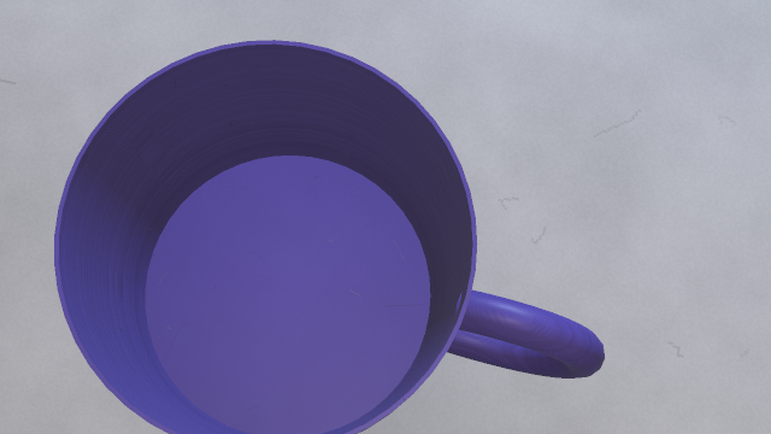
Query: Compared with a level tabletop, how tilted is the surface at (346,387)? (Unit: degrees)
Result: 0
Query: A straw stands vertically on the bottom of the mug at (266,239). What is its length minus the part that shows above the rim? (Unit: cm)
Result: 8
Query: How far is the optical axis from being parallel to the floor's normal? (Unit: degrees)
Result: 12
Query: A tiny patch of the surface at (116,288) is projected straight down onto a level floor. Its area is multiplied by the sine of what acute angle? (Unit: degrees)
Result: 4
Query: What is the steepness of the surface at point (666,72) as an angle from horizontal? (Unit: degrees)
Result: 0
